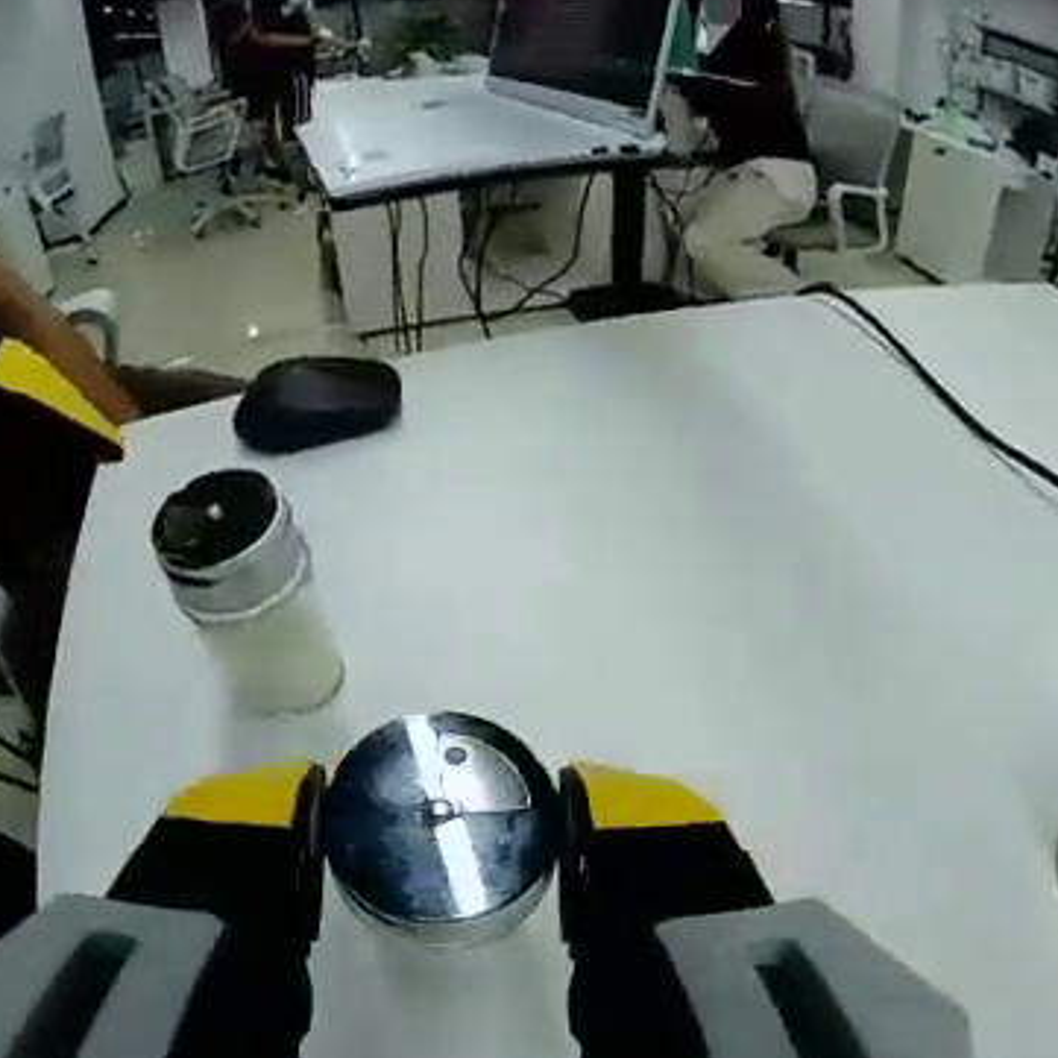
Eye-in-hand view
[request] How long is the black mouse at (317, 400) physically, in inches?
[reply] About 4 inches
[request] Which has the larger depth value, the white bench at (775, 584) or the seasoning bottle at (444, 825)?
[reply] The white bench
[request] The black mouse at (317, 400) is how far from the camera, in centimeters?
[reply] About 34 centimeters
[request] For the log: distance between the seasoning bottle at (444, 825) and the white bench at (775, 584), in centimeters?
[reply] About 21 centimeters
